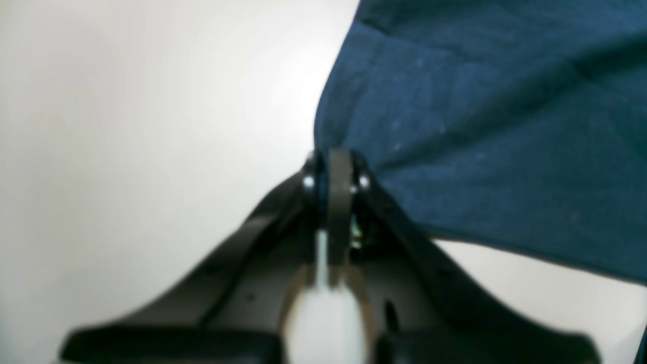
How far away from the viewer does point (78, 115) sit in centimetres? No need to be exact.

15 cm

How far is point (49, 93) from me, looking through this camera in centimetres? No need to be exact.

15 cm

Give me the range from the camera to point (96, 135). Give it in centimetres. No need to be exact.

15 cm

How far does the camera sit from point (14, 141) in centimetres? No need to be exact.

15 cm

